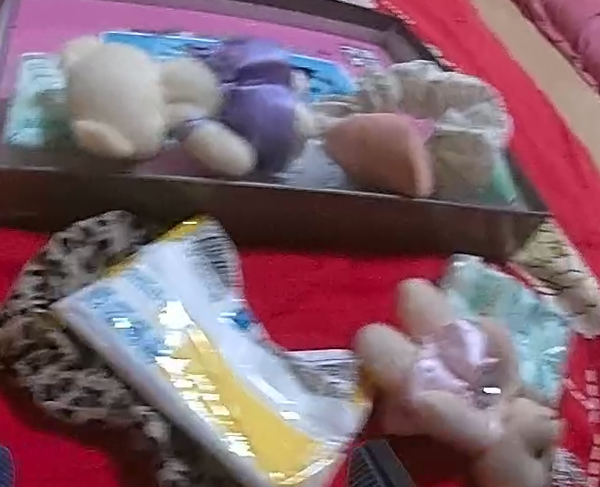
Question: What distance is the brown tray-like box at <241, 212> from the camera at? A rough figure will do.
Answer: 0.22 metres.

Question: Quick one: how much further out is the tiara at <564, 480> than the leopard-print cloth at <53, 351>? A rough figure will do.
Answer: 0.04 metres.

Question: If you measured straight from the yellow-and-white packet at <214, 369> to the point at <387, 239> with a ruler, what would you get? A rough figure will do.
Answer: 0.13 metres.

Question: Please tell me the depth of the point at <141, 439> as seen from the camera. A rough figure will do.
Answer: 0.15 metres.

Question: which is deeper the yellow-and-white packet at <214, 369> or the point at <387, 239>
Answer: The point at <387, 239>.

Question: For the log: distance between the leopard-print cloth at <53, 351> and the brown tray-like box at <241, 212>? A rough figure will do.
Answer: 0.10 metres.

